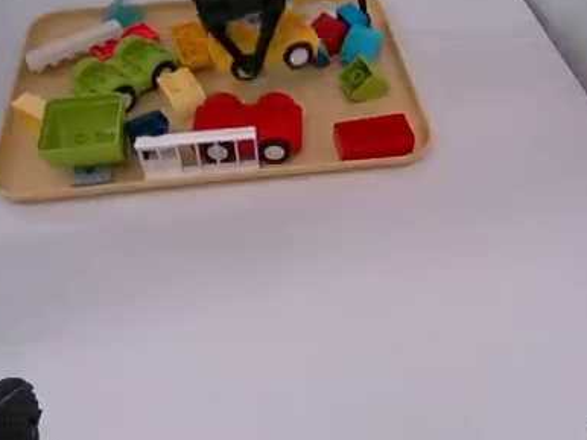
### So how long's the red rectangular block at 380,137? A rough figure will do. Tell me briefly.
Looks like 0.07 m.

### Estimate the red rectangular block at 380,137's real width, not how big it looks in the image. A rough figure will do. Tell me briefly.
About 0.04 m, judging by the image.

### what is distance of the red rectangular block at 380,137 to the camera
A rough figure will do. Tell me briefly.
0.51 m from the camera.

